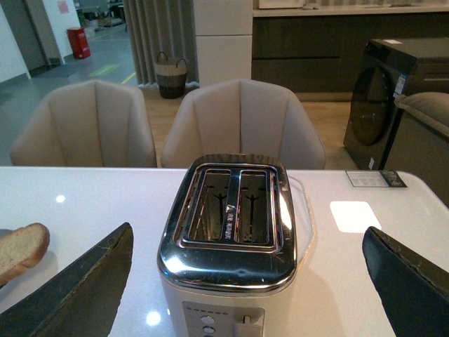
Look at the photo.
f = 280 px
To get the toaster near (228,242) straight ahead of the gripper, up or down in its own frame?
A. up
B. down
B
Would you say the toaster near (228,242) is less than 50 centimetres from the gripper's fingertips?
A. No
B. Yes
B
